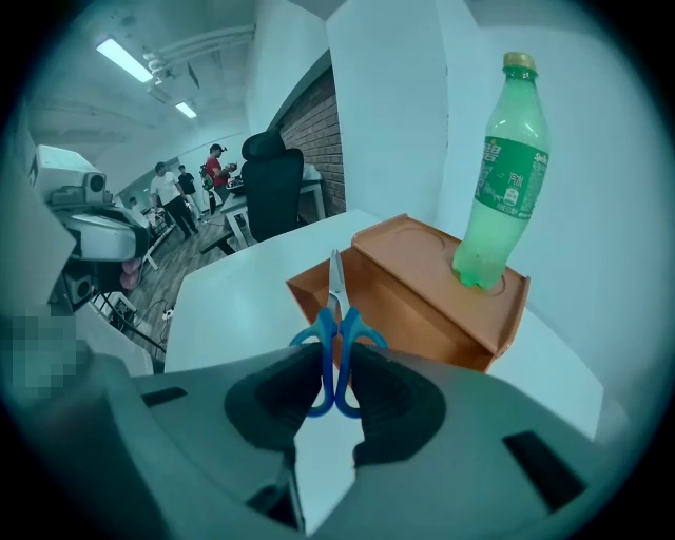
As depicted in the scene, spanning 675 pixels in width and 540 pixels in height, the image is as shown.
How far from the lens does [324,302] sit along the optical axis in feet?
0.821

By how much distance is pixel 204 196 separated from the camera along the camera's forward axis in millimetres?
3414

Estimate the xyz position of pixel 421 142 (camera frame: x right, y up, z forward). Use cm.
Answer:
(17.2, 25.1, 24.9)

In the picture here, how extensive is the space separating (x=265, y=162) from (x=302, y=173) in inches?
9.87

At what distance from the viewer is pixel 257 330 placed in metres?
0.225

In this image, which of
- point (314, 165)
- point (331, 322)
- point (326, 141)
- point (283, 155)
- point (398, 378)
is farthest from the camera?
point (314, 165)

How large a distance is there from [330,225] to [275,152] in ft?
1.859

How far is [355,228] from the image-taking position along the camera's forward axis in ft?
1.418

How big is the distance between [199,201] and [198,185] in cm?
46.8

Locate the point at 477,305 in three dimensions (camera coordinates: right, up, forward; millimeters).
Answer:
(153, -41, 137)

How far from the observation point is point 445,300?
0.152 m

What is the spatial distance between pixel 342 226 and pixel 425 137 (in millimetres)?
298

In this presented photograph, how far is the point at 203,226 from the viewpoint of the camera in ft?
10.026

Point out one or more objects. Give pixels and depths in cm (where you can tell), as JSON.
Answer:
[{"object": "box", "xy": [422, 308], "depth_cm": 18.9}, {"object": "scissors", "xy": [336, 316]}]

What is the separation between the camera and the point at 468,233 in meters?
0.145

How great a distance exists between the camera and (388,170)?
0.362 m

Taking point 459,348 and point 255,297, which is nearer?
point 459,348

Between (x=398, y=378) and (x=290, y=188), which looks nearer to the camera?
(x=398, y=378)
